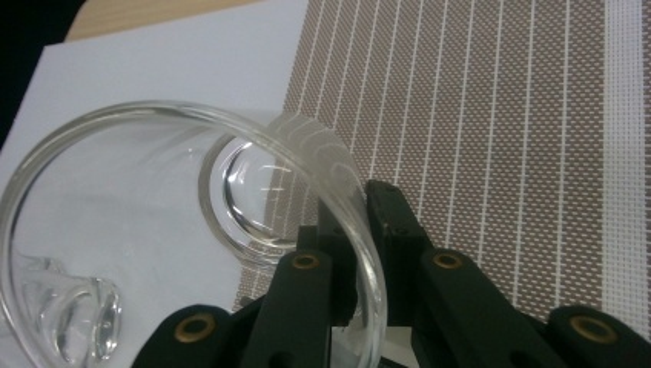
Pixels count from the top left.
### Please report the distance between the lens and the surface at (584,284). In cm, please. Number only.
11.2

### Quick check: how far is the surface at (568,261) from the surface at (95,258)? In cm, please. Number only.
27.6

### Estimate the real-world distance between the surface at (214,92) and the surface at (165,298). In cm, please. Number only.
14.0

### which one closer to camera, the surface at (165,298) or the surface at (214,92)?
surface at (165,298)

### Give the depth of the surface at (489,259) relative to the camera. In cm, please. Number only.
12.7

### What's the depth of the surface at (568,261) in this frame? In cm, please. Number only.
11.6

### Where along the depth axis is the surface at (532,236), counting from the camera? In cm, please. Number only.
12.3

